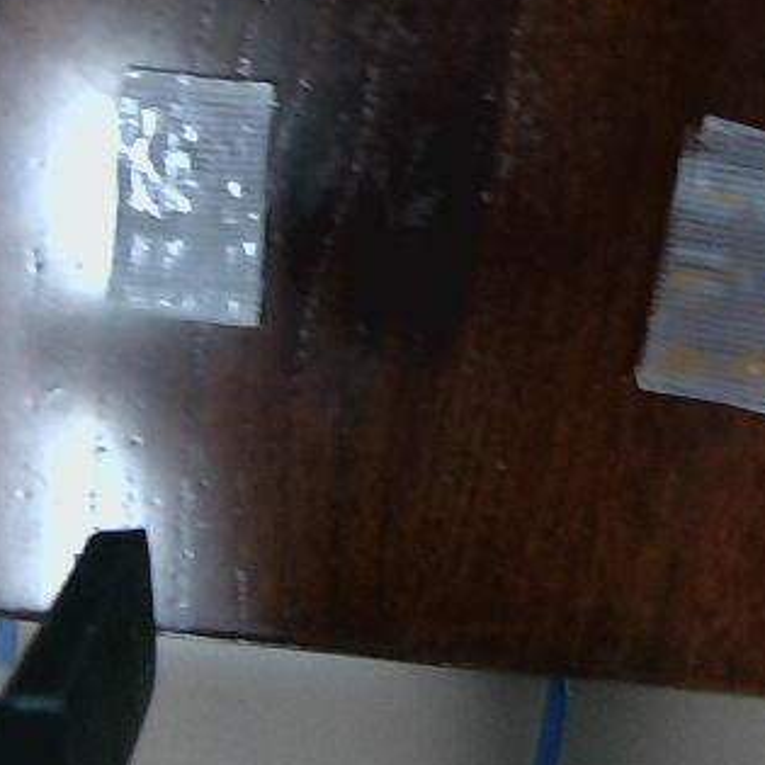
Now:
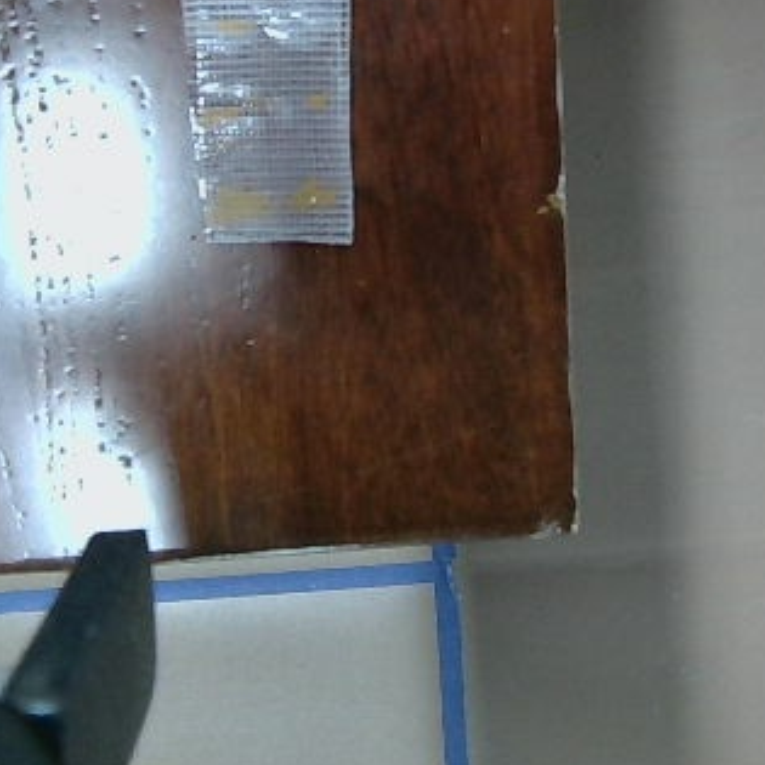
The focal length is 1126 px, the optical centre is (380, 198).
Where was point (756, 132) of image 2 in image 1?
out of view
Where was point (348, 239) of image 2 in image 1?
out of view
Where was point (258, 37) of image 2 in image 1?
[745, 213]
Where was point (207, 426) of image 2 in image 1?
[589, 553]
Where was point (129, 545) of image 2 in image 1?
on the gripper
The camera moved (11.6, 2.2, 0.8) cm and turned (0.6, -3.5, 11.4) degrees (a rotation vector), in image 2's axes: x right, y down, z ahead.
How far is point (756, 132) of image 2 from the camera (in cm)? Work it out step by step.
Match in image 1: out of view, so can't triangulate
Depth by eye ≈ 44.0 cm
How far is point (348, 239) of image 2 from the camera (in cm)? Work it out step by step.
Match in image 1: out of view, so can't triangulate
Depth by eye ≈ 23.7 cm
